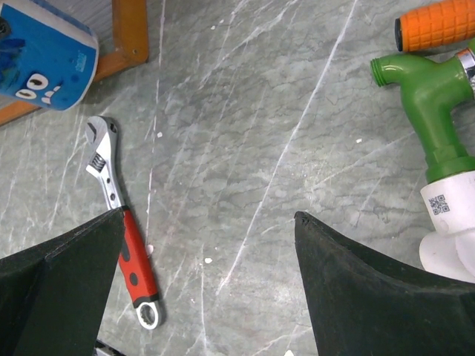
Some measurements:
Question: Taking x to grow rightward, would the offset dx = x_centre - x_object for the orange grip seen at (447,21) be positive or negative?
Answer: negative

Question: In the camera image, which side of the orange grip, right or left, is the one nearer the gripper?
Answer: left

